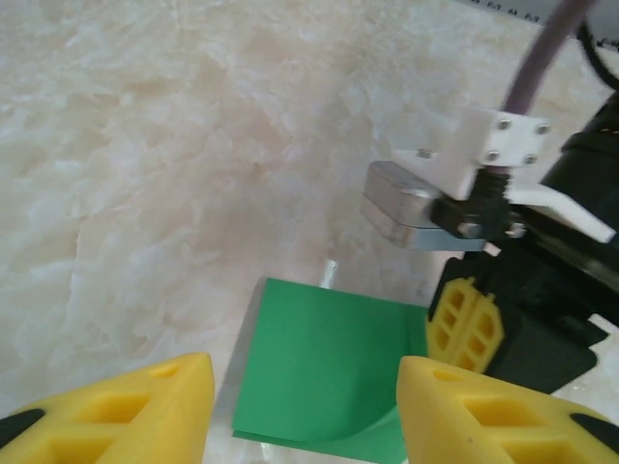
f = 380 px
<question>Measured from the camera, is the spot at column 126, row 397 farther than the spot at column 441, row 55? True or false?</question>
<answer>False.</answer>
